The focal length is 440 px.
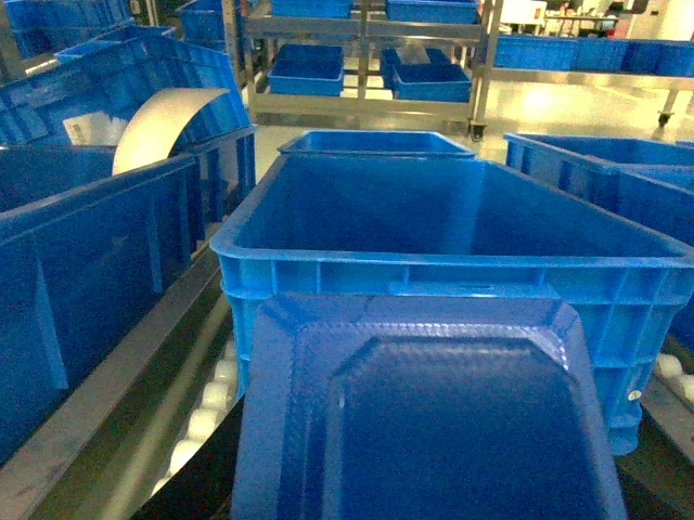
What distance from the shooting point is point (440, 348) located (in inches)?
2.87

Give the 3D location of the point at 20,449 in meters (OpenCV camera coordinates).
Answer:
(-0.232, 0.123, 0.301)

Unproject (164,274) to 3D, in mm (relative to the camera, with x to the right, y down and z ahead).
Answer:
(-237, 5, 538)

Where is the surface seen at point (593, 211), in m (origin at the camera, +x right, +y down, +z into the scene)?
(0.209, -0.052, 0.385)

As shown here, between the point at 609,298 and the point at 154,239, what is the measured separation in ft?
1.491

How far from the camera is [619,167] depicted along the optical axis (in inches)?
24.31

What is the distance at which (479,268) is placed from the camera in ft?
0.848

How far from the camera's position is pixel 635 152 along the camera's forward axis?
1.047 metres

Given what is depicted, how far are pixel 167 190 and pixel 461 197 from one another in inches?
16.05

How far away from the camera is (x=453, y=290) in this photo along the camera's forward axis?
0.269m

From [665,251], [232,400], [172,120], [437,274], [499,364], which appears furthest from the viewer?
[172,120]

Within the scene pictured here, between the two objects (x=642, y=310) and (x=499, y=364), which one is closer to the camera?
(x=499, y=364)

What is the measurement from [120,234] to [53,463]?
223 mm

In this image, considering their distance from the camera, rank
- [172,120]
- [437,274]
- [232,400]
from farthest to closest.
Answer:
[172,120]
[232,400]
[437,274]

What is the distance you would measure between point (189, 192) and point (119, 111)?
15.6 cm

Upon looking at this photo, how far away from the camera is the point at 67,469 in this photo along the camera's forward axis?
0.290m

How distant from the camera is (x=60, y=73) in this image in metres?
0.610

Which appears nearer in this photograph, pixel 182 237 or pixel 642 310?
pixel 642 310

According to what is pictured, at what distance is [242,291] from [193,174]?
0.434 m

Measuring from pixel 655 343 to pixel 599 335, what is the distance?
0.048 metres

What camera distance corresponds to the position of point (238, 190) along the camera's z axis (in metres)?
0.932

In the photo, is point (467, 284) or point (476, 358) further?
point (467, 284)

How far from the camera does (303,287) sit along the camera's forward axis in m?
0.265
